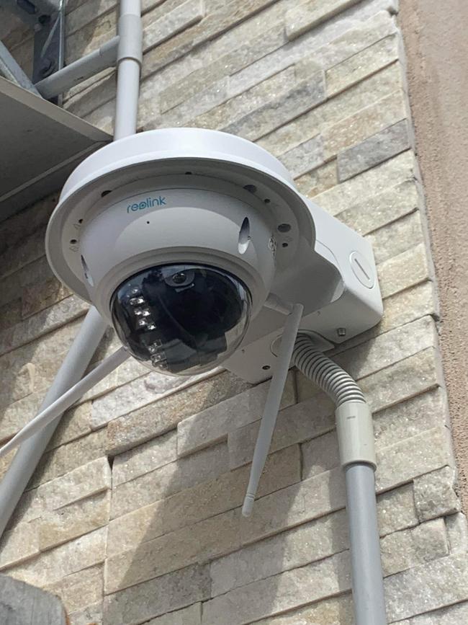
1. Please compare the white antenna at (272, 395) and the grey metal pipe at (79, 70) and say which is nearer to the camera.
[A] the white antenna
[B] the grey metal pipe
A
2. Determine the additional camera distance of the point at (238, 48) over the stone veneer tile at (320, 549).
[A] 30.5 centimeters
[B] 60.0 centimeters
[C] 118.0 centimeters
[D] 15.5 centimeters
A
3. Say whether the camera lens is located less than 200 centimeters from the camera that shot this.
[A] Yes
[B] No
A
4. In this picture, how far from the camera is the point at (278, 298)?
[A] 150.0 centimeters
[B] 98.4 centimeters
B
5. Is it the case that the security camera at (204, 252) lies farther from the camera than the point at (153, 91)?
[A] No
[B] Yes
A
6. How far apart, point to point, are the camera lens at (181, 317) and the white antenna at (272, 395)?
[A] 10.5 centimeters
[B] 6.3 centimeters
A
